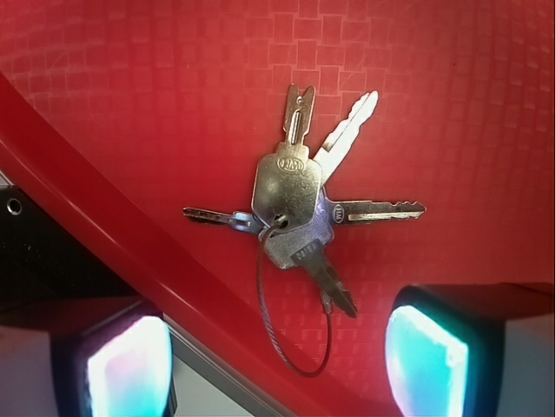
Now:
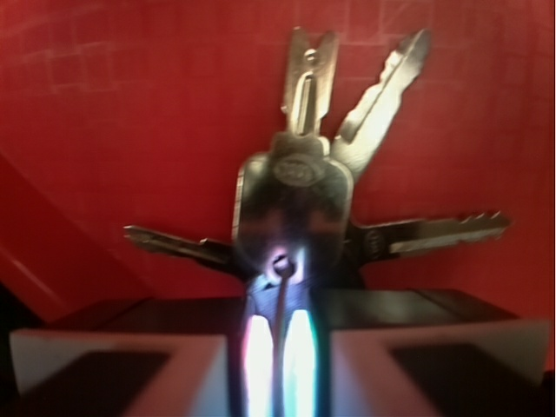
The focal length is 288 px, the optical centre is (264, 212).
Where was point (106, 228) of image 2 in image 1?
[160, 210]
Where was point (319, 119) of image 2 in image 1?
[303, 135]
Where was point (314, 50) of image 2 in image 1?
[301, 97]
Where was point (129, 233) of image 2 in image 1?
[178, 212]
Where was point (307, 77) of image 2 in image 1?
[297, 112]
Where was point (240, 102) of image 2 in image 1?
[257, 128]
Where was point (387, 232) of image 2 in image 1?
[347, 206]
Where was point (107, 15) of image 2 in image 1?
[174, 70]
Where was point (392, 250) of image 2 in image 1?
[349, 218]
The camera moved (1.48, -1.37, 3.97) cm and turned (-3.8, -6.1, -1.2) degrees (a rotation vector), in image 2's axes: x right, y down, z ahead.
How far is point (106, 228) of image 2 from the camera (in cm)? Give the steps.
Match in image 1: (160, 210)
Lens distortion: small
With the camera's turn undone = (160, 210) rotated by (3.8, 6.1, 1.2) degrees = (194, 189)
Parallax in x = 194 - 106 = 88 px
Pixels from centre = 194 - 264 = -70 px
Depth = (focal length * move right - pixels from centre * move ahead) / parallax = (288 * 1.48 - (-70) * 3.97) / 88 = (426.24 - (-277.9)) / 88 = 704.14 / 88 = 8.0 cm
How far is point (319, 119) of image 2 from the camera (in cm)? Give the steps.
Match in image 1: (303, 135)
Lens distortion: small
With the camera's turn undone = (303, 135) rotated by (3.8, 6.1, 1.2) degrees = (338, 113)
Parallax in x = 338 - 319 = 19 px
Pixels from centre = 338 - 264 = 74 px
Depth = (focal length * move right - pixels from centre * move ahead) / parallax = (288 * 1.48 - 74 * 3.97) / 19 = (426.24 - 293.78) / 19 = 132.46 / 19 = 7.0 cm
